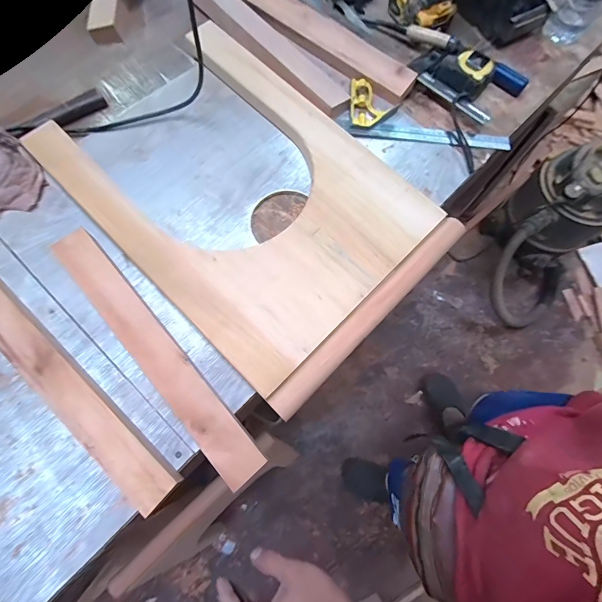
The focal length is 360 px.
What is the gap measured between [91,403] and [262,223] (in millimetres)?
333

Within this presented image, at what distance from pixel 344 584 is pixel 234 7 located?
1.489 meters

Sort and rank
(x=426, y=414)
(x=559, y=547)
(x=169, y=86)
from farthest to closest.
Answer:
(x=426, y=414), (x=169, y=86), (x=559, y=547)

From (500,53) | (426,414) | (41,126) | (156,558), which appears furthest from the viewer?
(426,414)

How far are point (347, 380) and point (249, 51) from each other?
0.994 m

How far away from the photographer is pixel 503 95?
648 mm

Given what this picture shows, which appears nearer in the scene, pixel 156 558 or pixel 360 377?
pixel 156 558

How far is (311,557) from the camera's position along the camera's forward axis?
111.3cm

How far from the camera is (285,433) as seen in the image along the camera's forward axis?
4.003 ft

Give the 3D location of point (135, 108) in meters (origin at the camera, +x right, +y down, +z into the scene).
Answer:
(-0.280, -0.325, 0.601)

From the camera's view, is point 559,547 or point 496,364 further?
point 496,364

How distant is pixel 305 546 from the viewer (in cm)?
112.5

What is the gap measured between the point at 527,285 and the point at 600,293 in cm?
28.4

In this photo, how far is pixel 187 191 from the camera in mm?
556

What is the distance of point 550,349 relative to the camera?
137.1 centimetres

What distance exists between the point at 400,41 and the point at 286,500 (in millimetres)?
1266

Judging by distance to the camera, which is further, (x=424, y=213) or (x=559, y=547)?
(x=424, y=213)

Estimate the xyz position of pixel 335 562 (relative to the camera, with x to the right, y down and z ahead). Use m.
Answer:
(0.107, 0.814, 1.106)

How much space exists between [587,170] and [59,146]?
54.53 inches

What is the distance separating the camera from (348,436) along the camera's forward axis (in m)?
1.238

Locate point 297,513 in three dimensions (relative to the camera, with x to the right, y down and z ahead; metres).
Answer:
(-0.013, 0.689, 1.152)

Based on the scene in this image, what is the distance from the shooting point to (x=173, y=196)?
0.550 m

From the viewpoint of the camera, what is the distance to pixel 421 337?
4.481 ft
